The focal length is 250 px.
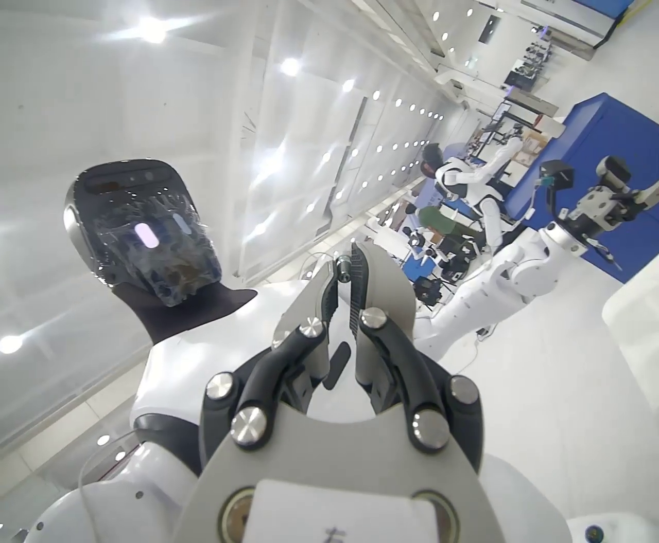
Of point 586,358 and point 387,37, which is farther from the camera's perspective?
point 387,37

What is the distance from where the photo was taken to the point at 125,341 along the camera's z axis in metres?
3.756

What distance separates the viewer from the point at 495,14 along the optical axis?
5504 mm

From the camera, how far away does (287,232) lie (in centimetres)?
590.9

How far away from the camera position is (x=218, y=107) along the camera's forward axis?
328.8cm

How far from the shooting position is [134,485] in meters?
0.196

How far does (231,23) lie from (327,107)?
2203 mm

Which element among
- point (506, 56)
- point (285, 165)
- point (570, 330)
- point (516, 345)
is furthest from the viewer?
point (506, 56)

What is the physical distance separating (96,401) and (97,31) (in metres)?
4.993

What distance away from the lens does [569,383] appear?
1.377 meters

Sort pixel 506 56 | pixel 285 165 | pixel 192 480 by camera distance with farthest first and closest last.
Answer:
pixel 506 56 > pixel 285 165 > pixel 192 480

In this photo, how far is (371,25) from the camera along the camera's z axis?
4.520m

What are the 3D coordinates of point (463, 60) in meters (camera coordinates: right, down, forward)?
(3.403, -5.570, 6.621)

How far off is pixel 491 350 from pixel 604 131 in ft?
6.221

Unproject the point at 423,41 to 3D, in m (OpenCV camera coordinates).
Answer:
(2.181, -5.750, 6.215)

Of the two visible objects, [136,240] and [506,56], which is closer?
[136,240]

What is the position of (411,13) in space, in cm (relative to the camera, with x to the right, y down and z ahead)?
(156.4, -553.4, 521.1)

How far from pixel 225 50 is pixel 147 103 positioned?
1.208 metres

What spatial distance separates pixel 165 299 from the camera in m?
0.344

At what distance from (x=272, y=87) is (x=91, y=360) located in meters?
5.084

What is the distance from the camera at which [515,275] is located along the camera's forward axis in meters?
0.420

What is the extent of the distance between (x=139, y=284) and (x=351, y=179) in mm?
6775
